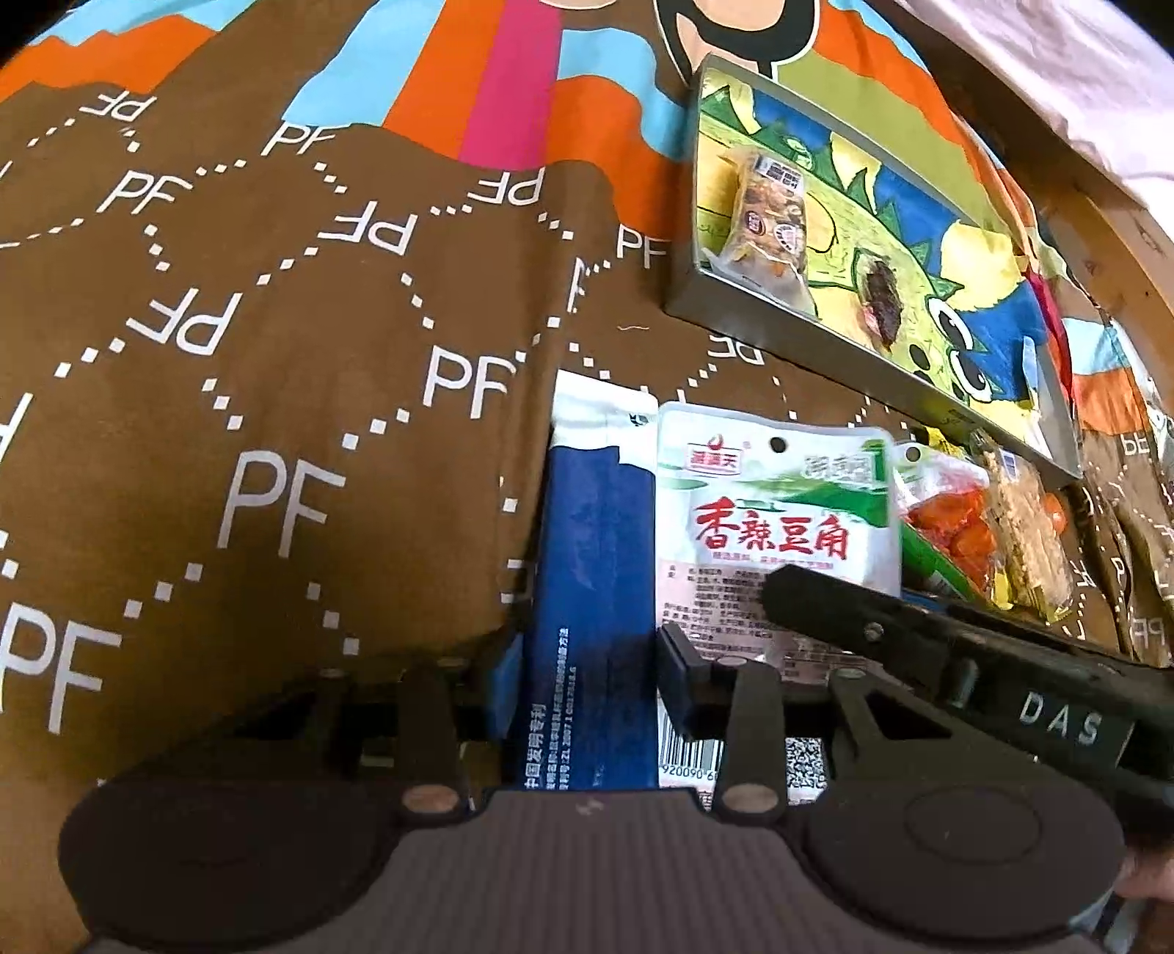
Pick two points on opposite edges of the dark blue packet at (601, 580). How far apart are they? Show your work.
True size ≈ 3.5 cm
Endpoints: (531, 580), (654, 580)
Size in the image = 654 - 531 = 123 px
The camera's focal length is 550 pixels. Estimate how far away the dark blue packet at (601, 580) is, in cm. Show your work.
Depth = focal length · true size / size in the image = 550 · 3.5 / 123 = 15.7 cm
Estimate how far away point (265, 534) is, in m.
0.114
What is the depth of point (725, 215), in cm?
26.9
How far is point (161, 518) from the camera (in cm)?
10.0
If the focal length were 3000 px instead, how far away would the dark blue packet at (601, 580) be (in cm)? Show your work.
Depth = focal length · true size / size in the image = 3000 · 3.5 / 123 = 85.4 cm
